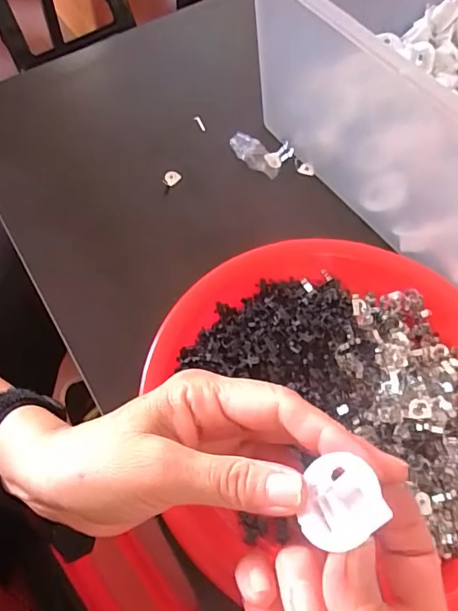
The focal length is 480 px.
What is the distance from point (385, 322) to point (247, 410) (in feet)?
0.535

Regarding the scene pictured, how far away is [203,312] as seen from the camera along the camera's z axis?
1.075 ft

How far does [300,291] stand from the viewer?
34.4 centimetres

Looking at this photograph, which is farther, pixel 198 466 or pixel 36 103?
pixel 36 103

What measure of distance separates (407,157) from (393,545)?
0.289 metres

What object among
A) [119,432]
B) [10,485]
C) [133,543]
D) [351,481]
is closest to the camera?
[351,481]

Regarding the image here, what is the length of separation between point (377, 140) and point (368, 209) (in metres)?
0.062

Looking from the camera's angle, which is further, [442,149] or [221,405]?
[442,149]

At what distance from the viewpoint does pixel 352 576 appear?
0.543 ft

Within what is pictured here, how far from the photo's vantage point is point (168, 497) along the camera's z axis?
0.622 feet

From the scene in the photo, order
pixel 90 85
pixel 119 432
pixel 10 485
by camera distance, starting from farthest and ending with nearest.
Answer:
pixel 90 85
pixel 10 485
pixel 119 432

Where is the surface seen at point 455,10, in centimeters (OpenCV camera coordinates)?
(19.9, -26.3, 45.1)

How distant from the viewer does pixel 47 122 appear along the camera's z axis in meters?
0.417

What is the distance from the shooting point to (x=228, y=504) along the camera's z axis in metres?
0.188

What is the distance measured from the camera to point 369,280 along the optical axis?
0.347 meters

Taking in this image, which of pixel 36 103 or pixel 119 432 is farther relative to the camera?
pixel 36 103

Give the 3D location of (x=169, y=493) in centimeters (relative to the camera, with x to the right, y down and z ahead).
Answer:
(-2.4, 7.4, 18.9)

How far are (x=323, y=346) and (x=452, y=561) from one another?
135 mm

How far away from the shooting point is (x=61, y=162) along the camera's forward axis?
404 mm

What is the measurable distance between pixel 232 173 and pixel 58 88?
0.602ft

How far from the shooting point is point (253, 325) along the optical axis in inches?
12.69

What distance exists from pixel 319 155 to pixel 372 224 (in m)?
0.075

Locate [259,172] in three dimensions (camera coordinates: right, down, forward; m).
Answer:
(0.023, -0.110, 0.402)
